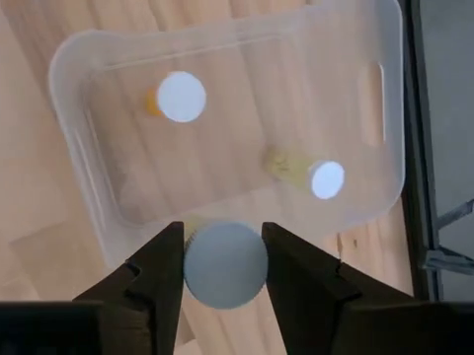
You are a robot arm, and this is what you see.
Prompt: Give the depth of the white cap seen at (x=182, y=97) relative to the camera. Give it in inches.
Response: I'd estimate 6.7 in.

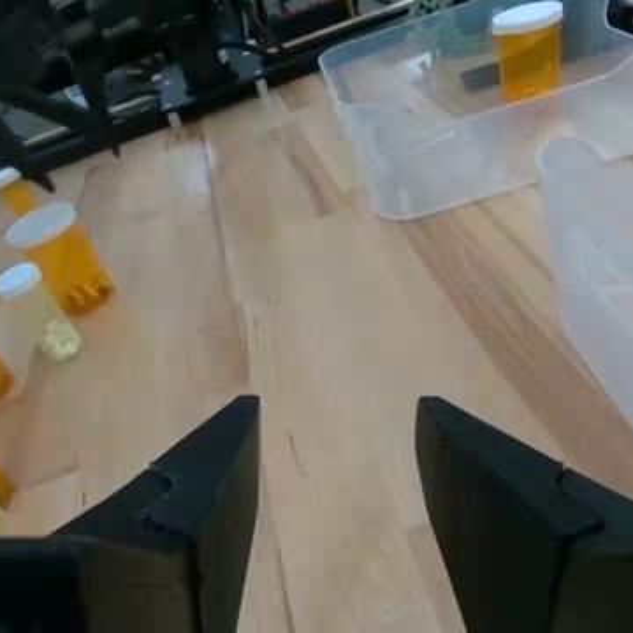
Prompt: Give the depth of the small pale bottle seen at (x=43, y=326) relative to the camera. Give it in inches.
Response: I'd estimate 13.5 in.

